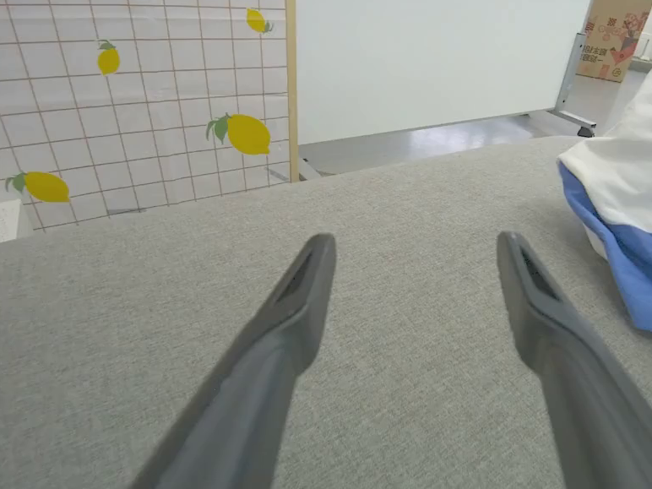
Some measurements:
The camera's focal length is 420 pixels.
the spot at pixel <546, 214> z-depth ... 33.3 cm
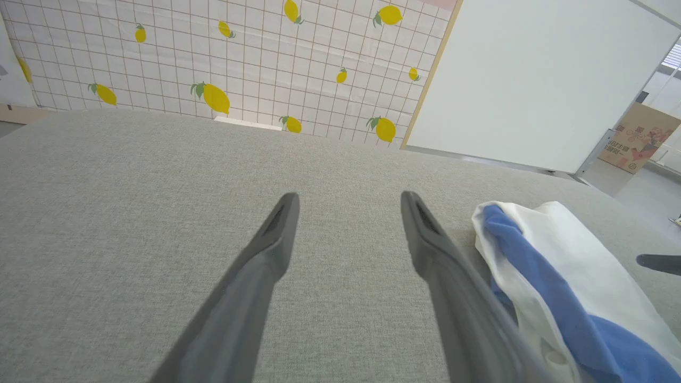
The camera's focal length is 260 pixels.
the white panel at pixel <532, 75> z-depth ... 107.0 cm
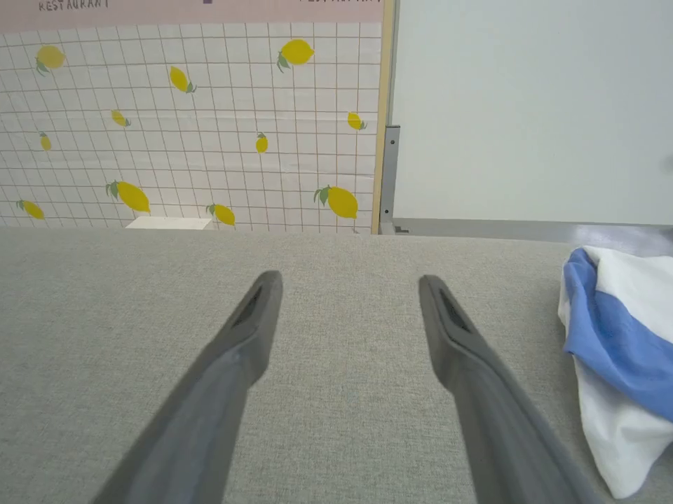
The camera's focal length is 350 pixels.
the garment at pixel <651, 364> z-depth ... 20.7 cm
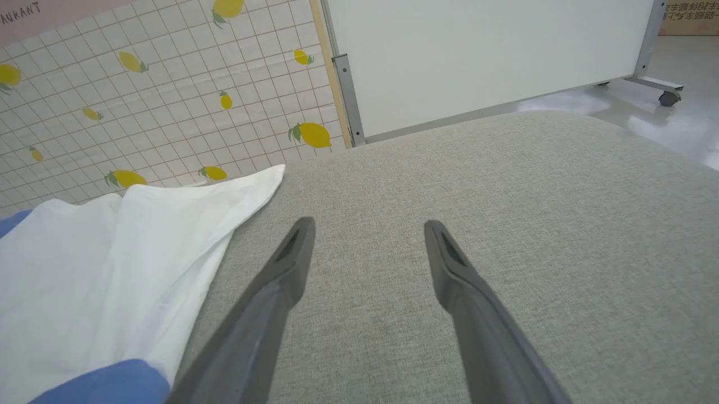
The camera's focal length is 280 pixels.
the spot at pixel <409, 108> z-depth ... 100.3 cm
